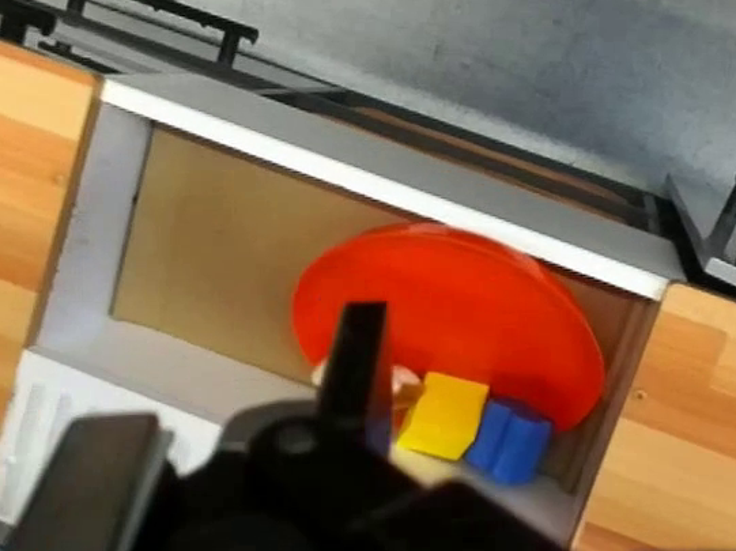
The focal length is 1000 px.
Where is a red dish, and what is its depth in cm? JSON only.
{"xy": [467, 314], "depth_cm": 59.6}
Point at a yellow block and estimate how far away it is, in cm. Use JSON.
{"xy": [445, 414], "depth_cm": 61.7}
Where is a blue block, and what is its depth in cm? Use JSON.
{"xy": [510, 444], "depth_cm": 60.3}
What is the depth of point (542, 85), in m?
1.16
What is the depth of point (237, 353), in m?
0.66
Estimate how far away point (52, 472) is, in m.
0.10
